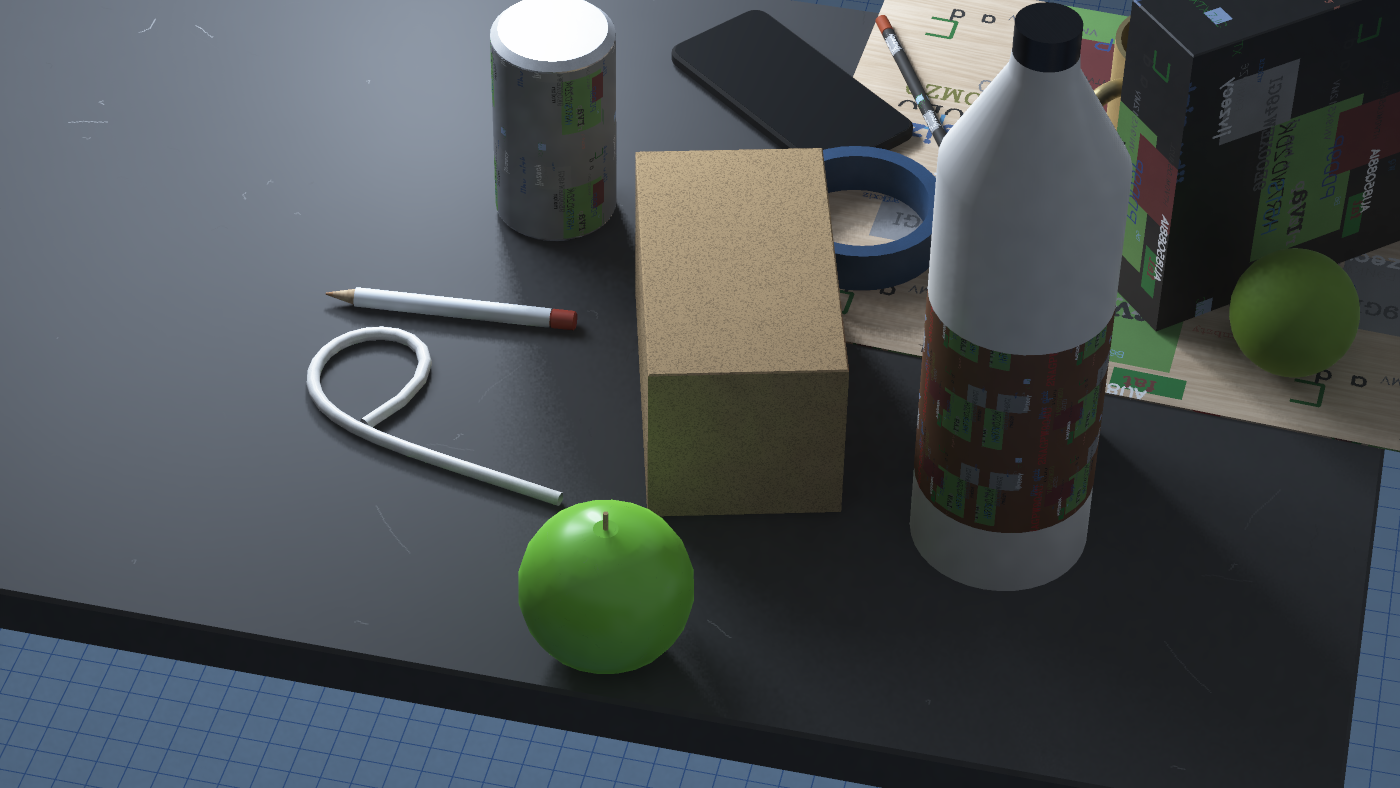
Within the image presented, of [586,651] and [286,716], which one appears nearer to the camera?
[586,651]

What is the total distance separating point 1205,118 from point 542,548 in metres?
0.41

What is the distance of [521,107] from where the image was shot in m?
1.83

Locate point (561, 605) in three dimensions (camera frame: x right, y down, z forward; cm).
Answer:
(-6.4, 9.8, 161.2)

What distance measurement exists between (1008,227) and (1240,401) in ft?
0.99

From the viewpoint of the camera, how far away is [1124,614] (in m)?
1.69

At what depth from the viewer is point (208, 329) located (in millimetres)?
1835

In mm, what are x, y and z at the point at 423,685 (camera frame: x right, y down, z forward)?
(-132, 139, 1669)

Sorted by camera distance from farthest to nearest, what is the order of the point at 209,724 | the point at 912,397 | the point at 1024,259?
the point at 209,724 → the point at 912,397 → the point at 1024,259

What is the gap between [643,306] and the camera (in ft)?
5.63

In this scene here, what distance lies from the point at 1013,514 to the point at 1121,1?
81.18 inches

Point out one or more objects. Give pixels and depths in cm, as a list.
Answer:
- pen (458, 308): 183.7 cm
- box (739, 333): 169.2 cm

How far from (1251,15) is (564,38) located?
0.35 m

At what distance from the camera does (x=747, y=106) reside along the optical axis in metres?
1.97

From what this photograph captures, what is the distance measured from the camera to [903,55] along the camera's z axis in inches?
78.87

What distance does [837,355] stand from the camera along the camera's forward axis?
5.516 feet

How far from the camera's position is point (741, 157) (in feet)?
5.88

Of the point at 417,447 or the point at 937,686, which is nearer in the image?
the point at 937,686
